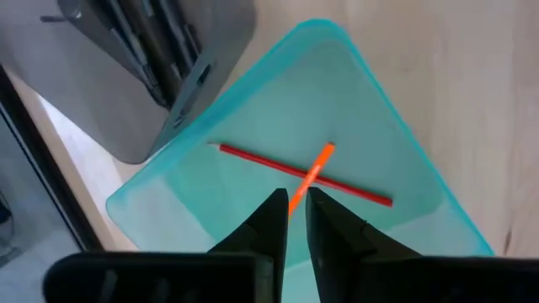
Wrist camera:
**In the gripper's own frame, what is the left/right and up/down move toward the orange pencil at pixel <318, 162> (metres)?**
0.031 right and 0.034 down

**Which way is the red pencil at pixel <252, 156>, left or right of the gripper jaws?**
left

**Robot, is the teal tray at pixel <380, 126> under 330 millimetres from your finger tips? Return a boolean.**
true

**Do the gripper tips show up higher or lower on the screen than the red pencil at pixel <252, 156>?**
lower

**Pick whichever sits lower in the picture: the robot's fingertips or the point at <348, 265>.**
the point at <348, 265>

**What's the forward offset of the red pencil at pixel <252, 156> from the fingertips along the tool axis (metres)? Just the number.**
0.148

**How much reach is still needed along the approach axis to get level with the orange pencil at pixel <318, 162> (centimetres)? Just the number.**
12.9

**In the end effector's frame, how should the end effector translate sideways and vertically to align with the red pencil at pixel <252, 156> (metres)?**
0.030 left and 0.035 down

